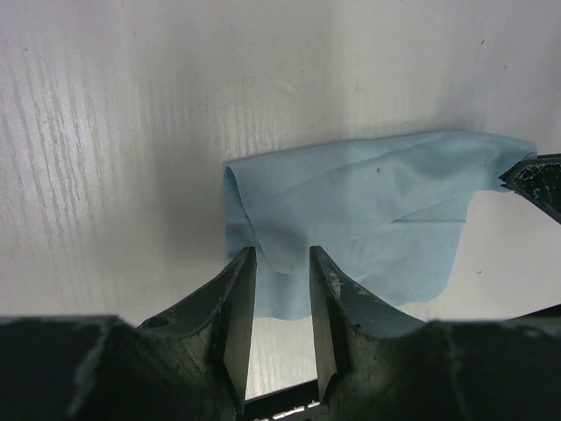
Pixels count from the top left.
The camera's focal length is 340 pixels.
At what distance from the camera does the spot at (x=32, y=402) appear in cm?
2.9 cm.
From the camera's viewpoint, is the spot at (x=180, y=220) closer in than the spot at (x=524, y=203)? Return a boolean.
True
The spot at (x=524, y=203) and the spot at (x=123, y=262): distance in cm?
22.3 cm.
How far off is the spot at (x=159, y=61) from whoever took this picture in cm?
11.8 cm.
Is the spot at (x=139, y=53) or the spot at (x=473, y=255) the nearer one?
The spot at (x=139, y=53).
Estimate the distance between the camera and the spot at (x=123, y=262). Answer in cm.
13.3 cm.
